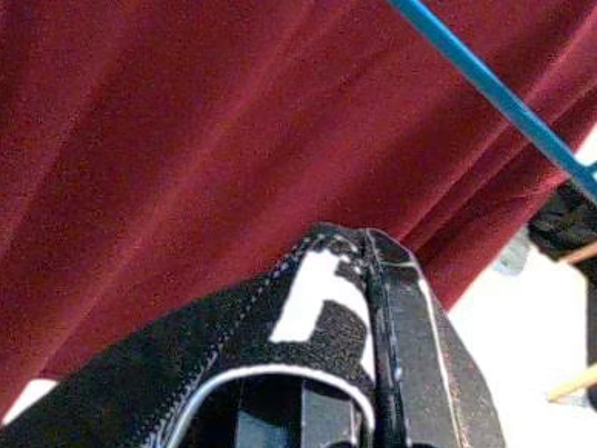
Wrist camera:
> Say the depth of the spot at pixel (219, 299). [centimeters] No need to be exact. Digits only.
9
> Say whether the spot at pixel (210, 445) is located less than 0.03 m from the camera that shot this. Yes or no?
No
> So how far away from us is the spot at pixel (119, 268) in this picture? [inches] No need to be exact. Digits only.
17
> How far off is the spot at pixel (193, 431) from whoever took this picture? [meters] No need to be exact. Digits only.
0.06
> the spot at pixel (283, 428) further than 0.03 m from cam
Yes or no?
Yes
